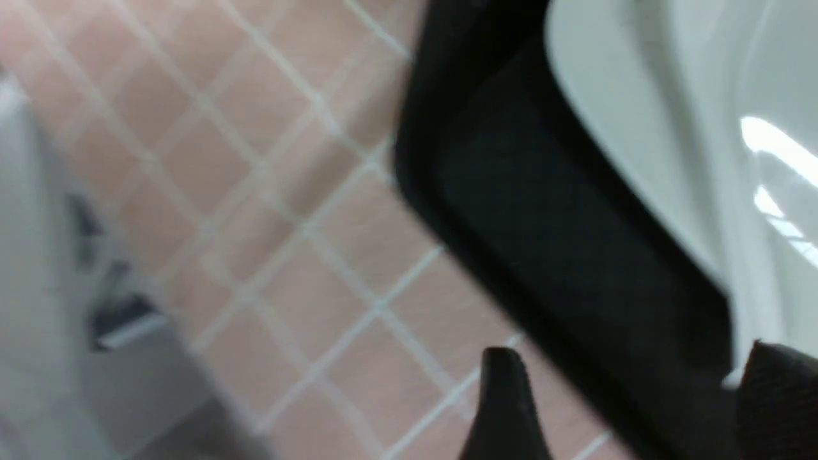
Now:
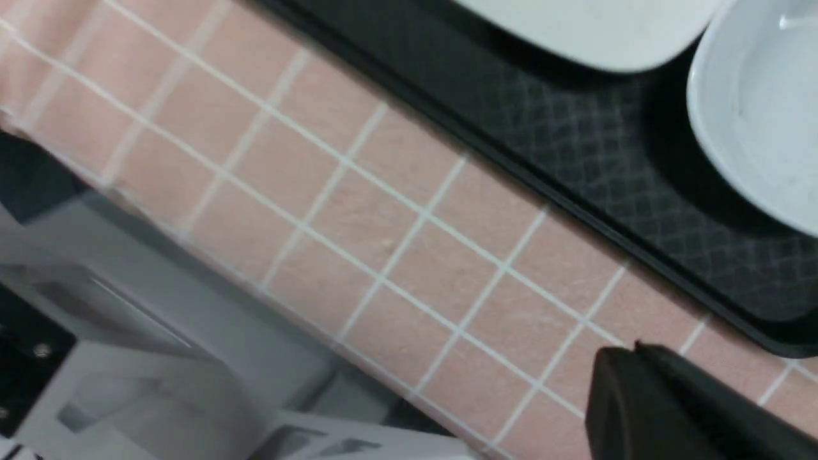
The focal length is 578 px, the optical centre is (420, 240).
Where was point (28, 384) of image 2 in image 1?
out of view
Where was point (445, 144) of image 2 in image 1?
out of view
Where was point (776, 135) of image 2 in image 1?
out of view
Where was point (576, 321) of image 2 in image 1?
out of view
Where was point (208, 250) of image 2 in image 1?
out of view
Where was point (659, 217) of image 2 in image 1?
out of view
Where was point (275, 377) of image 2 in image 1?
out of view
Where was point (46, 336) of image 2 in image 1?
out of view
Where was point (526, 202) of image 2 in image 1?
out of view
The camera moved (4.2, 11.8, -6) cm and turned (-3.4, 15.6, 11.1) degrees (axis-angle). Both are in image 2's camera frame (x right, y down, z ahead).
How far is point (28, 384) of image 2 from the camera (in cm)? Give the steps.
Match in image 1: out of view, so can't triangulate
Depth by eye ≈ 30.6 cm
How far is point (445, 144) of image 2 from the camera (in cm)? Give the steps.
Match in image 1: out of view, so can't triangulate
Depth by eye ≈ 29.1 cm
